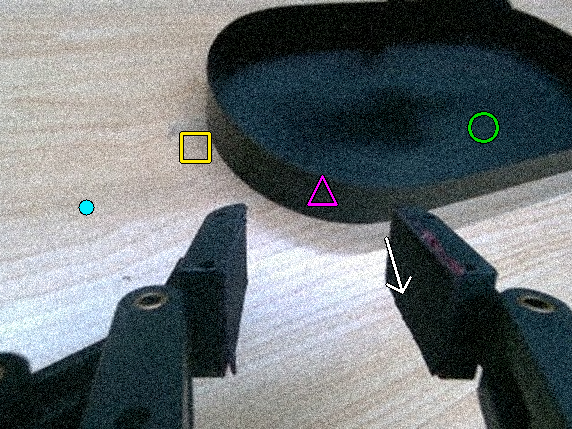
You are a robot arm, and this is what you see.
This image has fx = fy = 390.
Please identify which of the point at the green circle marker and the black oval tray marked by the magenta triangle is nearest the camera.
The black oval tray marked by the magenta triangle
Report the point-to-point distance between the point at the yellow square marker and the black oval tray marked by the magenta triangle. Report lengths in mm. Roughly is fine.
76 millimetres
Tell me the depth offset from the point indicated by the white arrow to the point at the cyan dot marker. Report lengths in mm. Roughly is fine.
79 millimetres
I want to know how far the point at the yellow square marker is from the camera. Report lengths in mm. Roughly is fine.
206 millimetres
